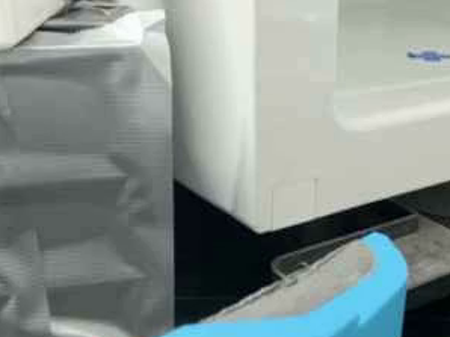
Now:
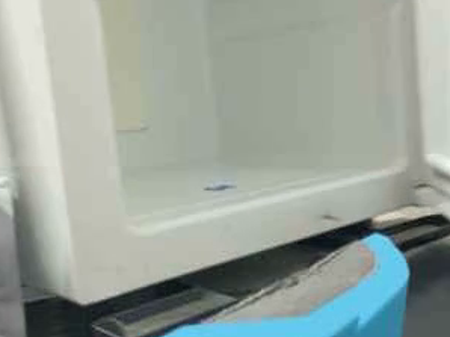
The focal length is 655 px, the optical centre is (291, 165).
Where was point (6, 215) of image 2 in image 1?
[160, 78]
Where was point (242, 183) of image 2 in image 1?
out of view
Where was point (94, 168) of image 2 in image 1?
[301, 12]
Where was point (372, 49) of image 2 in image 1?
out of view
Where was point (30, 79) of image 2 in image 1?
out of view
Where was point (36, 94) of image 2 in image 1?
out of view
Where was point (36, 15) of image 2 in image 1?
out of view
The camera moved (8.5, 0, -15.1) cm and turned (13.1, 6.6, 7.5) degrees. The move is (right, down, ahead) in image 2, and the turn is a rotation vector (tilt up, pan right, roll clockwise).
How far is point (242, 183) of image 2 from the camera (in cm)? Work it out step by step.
In image 1: out of view, so can't triangulate
Depth by eye ≈ 52.9 cm
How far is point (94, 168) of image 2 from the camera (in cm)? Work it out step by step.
In image 1: (301, 12)
Lens distortion: small
With the camera's turn undone = (301, 12) rotated by (-13.1, -6.6, -7.5) degrees = (216, 169)
Parallax in x = 216 - 94 = 122 px
Pixels from centre = 216 - 291 = -75 px
Depth = (focal length * move right - pixels from centre * move ahead) / parallax = (655 * 8.5 - (-75) * (-15.1)) / 122 = (5567.5 - 1132.5) / 122 = 4435 / 122 = 36.4 cm
